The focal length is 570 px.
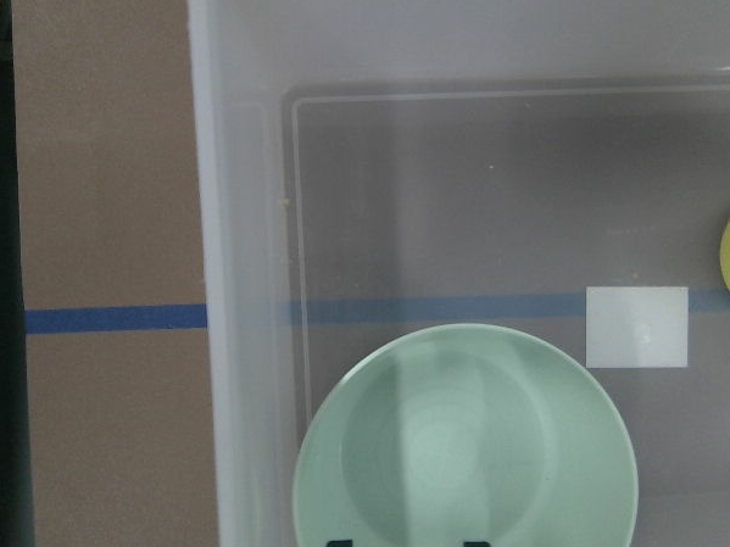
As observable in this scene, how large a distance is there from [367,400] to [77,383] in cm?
12.1

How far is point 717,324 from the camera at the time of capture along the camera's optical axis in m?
0.247

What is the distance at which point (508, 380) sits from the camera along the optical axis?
0.786 feet

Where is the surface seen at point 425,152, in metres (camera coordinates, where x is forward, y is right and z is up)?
(0.240, 0.026, 0.051)

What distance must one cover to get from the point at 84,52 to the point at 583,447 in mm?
257

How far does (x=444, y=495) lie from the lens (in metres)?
0.240

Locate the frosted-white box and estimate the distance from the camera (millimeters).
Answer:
[234,278], 145 millimeters

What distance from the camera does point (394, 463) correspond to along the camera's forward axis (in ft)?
0.787

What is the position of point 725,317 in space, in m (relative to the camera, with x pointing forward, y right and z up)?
(0.247, 0.158, -0.019)

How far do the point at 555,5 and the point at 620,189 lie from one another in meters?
0.092

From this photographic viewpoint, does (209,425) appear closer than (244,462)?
No

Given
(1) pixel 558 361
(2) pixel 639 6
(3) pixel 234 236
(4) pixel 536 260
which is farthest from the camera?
(4) pixel 536 260

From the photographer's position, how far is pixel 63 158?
9.18 inches

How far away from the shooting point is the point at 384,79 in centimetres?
23.7

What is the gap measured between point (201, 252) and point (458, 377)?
120 millimetres

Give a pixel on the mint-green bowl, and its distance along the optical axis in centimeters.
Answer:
[466, 448], 24.1 centimeters

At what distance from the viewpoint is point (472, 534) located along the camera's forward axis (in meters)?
0.239

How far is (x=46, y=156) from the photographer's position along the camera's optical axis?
233 mm

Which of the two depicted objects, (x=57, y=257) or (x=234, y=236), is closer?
(x=234, y=236)
